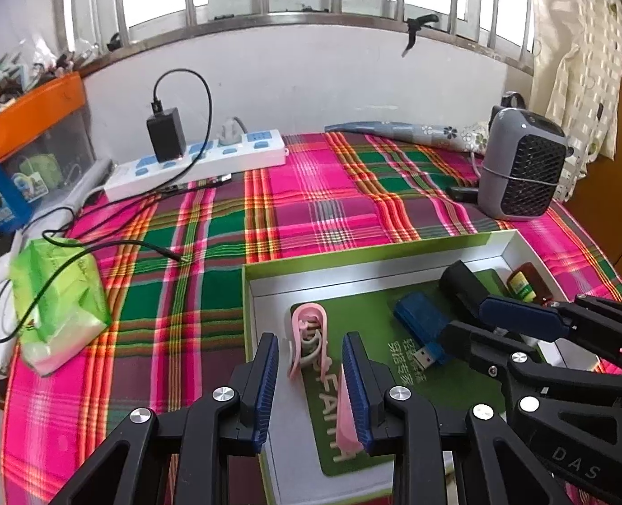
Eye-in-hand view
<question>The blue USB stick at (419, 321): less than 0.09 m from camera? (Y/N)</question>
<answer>N.</answer>
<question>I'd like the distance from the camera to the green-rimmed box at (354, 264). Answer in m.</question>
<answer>~0.192 m.</answer>
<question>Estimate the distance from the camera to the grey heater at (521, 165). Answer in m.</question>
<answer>~0.212 m.</answer>
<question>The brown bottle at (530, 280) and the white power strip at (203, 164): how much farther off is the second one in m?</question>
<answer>~0.146 m.</answer>
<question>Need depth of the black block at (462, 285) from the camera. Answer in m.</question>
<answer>~0.173 m.</answer>
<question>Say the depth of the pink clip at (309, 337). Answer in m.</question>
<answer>~0.160 m.</answer>
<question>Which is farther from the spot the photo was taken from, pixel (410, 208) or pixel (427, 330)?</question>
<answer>Pixel (410, 208).</answer>
